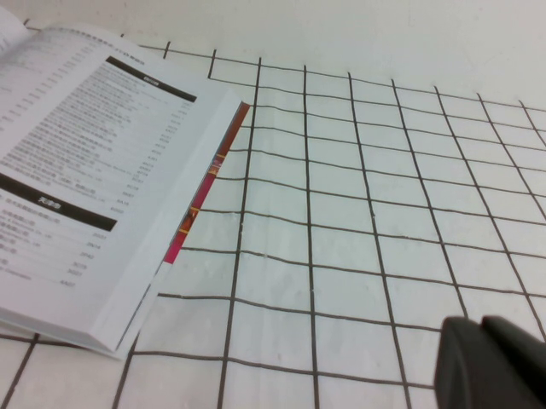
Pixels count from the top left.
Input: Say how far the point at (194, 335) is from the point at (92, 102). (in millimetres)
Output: 211
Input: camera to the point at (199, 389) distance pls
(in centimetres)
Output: 25.9
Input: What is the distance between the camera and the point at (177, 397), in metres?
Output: 0.255
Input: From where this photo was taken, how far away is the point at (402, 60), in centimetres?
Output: 56.0
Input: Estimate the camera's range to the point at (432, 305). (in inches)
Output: 13.0
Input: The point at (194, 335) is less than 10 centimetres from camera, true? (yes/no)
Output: no
